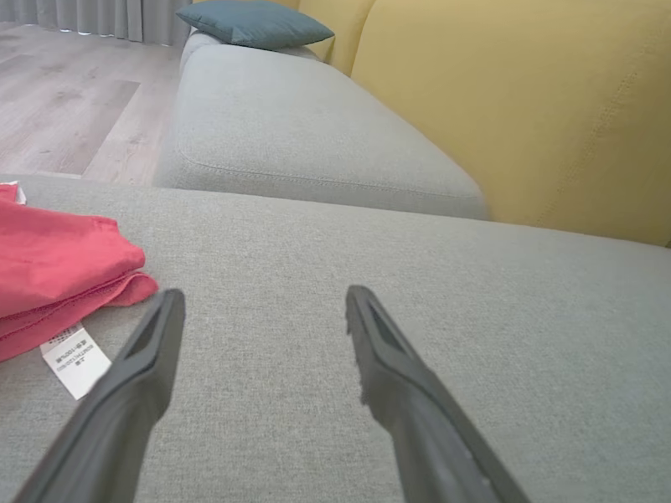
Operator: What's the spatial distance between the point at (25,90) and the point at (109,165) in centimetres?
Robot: Somewhere around 87.6 cm.
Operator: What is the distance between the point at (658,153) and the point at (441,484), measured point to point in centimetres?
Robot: That's roughly 79.2 cm.
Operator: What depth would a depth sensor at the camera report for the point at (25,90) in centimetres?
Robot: Roughly 160.3 cm.
